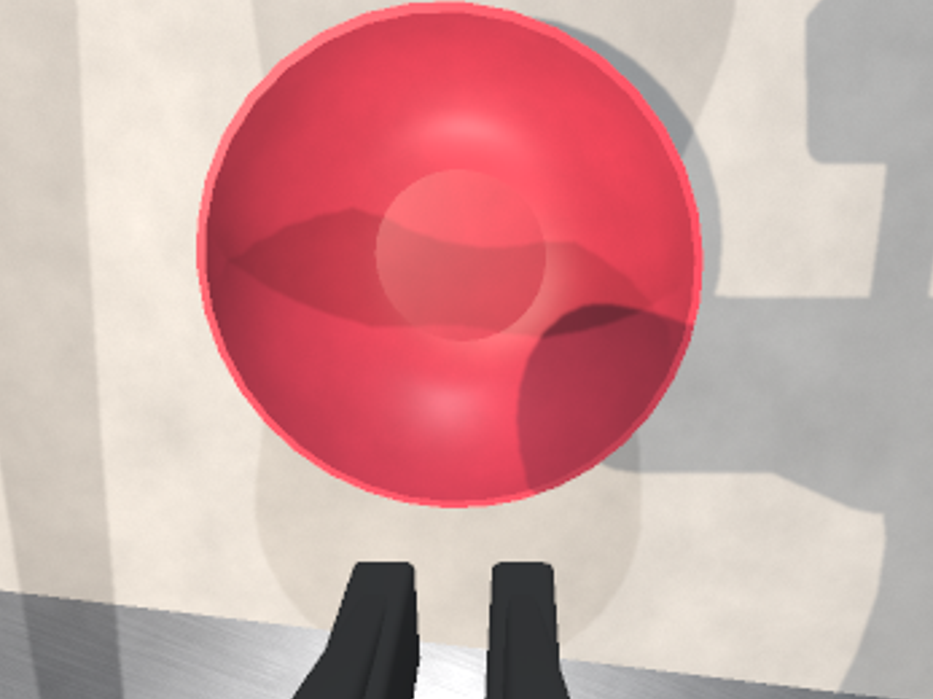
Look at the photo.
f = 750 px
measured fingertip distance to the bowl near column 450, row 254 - 21.8 centimetres.
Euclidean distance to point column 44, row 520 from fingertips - 32.4 centimetres.
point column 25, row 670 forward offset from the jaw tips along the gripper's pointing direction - 20.6 centimetres.
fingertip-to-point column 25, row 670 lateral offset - Left 24.8 centimetres.
